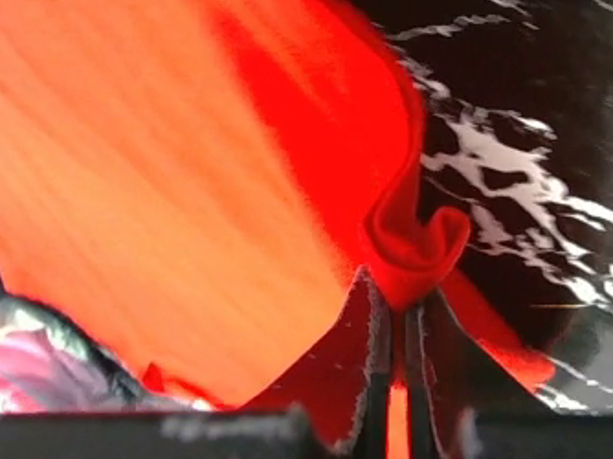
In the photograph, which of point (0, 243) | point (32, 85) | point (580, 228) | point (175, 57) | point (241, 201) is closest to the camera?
point (580, 228)

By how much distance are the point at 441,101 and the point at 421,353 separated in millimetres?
105

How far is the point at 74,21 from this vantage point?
10.44 inches

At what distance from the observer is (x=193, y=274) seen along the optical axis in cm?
42.8

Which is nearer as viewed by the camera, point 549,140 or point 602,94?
point 602,94

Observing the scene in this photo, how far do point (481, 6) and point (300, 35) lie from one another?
1.96 inches

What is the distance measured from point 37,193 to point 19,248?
0.545ft

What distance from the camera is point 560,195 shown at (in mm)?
192

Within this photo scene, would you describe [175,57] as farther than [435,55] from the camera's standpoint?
Yes

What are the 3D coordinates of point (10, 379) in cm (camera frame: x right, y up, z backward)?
(-29.4, -14.9, -77.6)

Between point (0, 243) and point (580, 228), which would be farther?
point (0, 243)

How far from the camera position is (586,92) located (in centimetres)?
15.8

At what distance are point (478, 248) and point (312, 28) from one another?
0.099 meters

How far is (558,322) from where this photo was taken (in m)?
0.244

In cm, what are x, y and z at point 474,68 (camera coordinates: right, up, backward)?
(4.2, 4.0, -17.3)

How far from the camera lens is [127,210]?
0.403 m

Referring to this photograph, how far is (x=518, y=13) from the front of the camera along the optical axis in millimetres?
152

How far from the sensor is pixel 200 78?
0.240 metres

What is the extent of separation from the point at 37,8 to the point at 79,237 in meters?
0.252

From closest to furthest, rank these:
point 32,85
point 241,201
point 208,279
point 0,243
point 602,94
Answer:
point 602,94, point 241,201, point 32,85, point 208,279, point 0,243

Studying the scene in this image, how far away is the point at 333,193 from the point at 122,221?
209 mm

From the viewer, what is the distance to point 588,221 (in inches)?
7.61

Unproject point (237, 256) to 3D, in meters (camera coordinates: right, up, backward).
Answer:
(-0.033, -0.013, -0.361)
